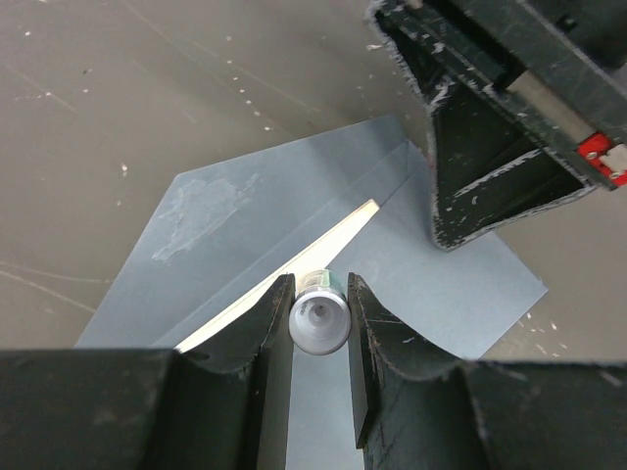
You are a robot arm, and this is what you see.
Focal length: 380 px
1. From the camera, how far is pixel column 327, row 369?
19 cm.
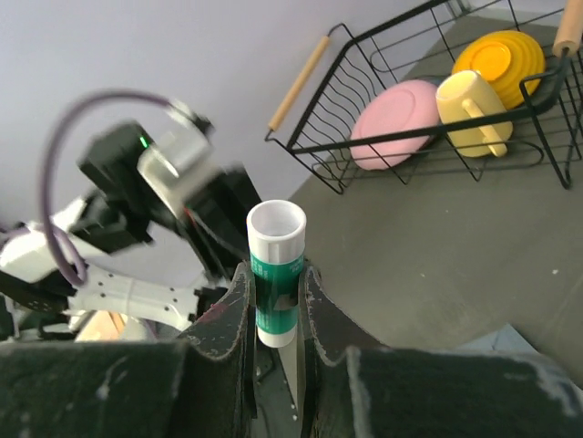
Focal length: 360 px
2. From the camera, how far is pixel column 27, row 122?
67 cm.
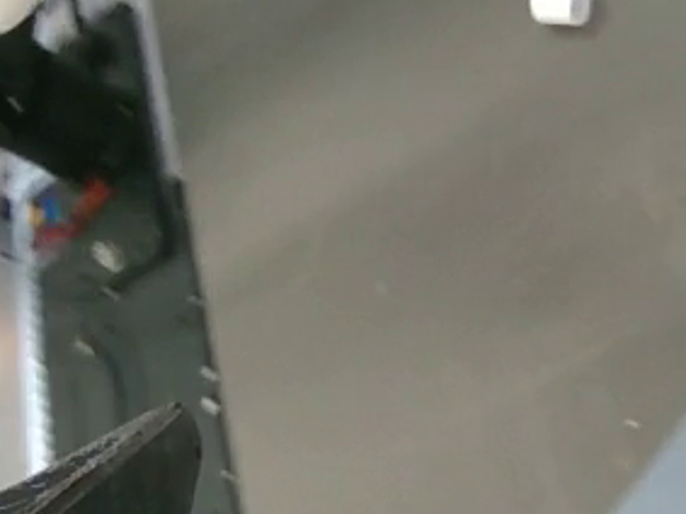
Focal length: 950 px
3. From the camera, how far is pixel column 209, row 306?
51 cm.
